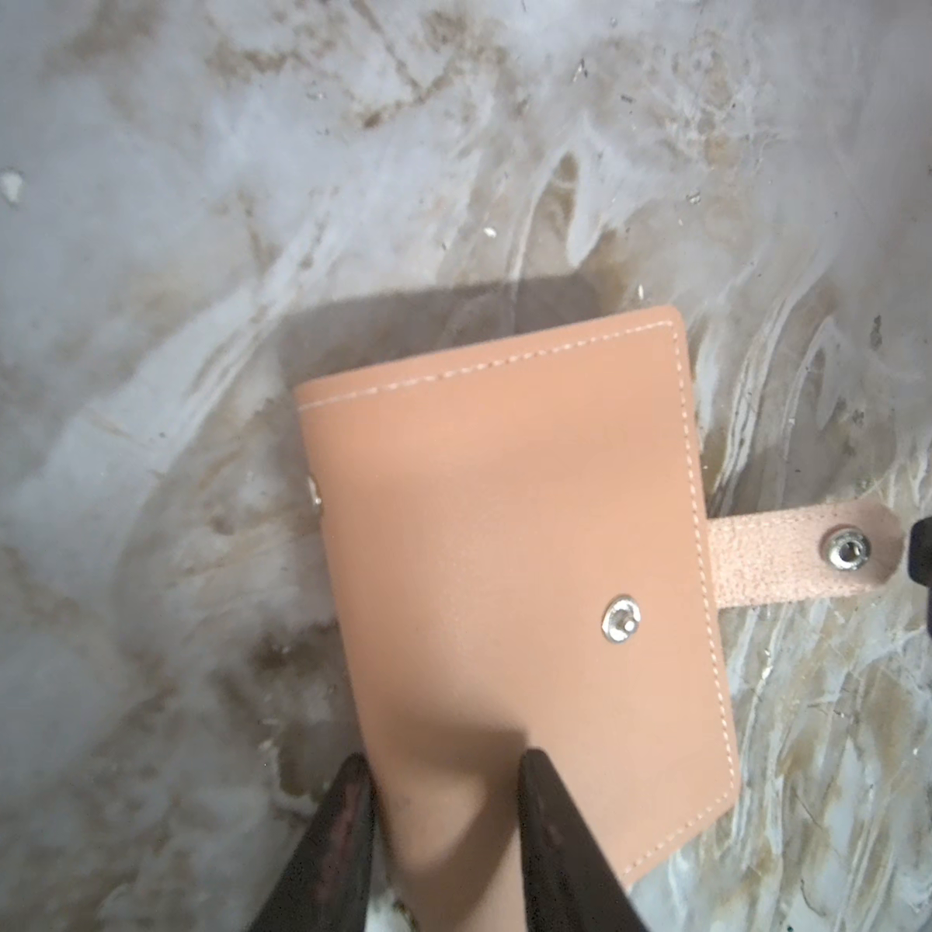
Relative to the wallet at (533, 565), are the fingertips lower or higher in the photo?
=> The fingertips are lower in the photo.
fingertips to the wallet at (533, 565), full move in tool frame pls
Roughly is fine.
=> The wallet at (533, 565) is 1 cm to the right, 4 cm up and 1 cm forward.
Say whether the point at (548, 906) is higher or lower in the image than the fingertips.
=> In the image, the point at (548, 906) appears lower than the fingertips.
